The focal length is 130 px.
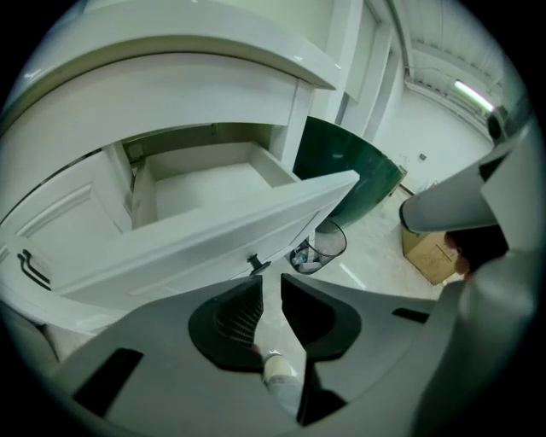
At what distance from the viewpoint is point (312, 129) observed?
0.36m

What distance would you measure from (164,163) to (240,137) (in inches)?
6.75

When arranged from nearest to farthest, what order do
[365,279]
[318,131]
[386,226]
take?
[318,131] < [365,279] < [386,226]

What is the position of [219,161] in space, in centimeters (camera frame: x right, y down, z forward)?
(-11.6, -12.2, 26.5)

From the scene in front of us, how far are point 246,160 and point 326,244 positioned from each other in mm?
736

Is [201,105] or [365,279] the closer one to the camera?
[201,105]

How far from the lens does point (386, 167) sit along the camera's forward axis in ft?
1.03

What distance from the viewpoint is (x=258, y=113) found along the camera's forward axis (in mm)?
167

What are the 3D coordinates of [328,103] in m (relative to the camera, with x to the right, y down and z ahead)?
(0.436, -0.859, 0.746)

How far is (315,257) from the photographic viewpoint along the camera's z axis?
68.0 centimetres

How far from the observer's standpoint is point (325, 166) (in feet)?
1.48

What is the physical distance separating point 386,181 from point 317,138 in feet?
0.96

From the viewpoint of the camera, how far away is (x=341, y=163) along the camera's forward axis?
0.39m

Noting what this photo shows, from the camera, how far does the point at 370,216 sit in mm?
1164

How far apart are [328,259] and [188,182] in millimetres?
617

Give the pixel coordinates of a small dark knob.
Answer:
[254, 264]

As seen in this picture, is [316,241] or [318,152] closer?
[318,152]

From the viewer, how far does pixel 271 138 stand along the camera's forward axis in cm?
25.7
